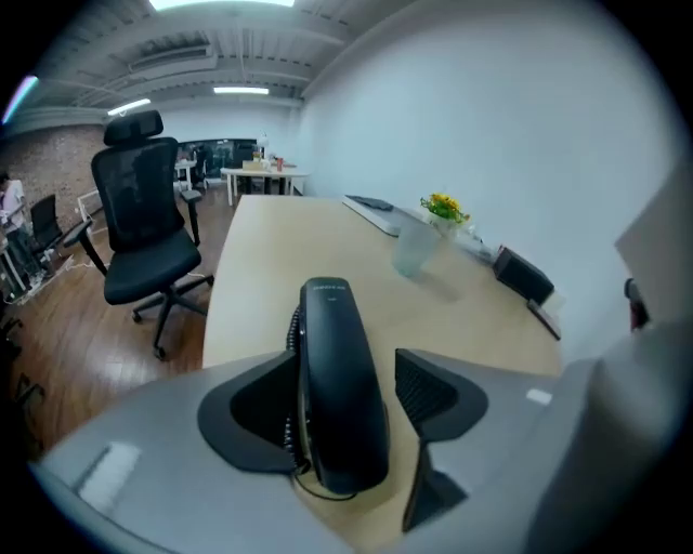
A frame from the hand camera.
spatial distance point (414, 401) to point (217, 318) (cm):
21.0
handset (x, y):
(338, 379)
